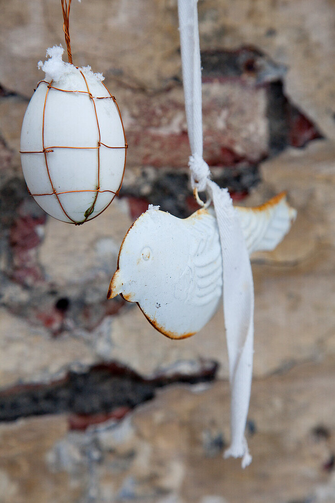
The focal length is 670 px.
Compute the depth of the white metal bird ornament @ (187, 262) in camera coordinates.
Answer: approx. 0.223 metres
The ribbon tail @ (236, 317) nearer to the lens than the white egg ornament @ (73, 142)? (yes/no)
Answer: no
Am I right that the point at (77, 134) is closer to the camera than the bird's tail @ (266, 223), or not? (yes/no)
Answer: yes
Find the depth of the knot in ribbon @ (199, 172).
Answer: approx. 0.234 metres
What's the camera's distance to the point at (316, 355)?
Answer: approx. 0.329 metres
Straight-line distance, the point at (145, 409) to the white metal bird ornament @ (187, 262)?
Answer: approx. 0.114 metres
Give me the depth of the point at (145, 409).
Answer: approx. 0.311 metres
